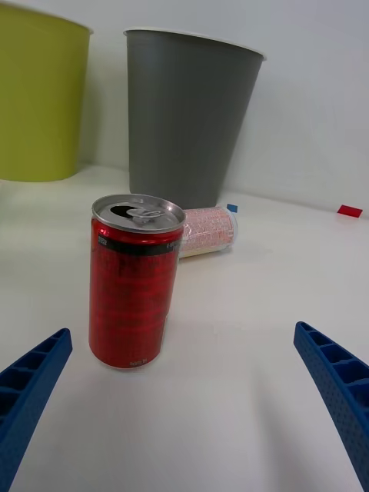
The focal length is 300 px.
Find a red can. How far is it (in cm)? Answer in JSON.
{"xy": [134, 280], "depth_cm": 16.0}
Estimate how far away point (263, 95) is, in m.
0.535
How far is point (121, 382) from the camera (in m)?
0.192
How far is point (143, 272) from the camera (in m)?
0.159
